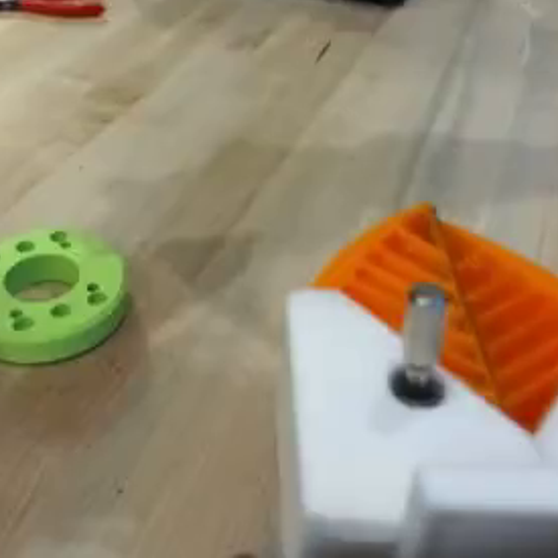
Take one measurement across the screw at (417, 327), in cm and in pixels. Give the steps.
Real size ≈ 1.8 cm
Opposite edges: (416, 404), (419, 283)
Size in pixels = sqrt((419 - 416)^2 + (404 - 283)^2) = 121 px
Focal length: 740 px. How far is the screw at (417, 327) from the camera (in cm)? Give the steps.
Depth = focal length * real size / size in pixels = 740 * 1.8 / 121 = 11.0 cm
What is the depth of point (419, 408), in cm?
10.8
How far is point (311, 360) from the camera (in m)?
0.12
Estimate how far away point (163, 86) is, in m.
0.62
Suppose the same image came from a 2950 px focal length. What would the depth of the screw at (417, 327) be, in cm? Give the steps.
Depth = focal length * real size / size in pixels = 2950 * 1.8 / 121 = 43.9 cm
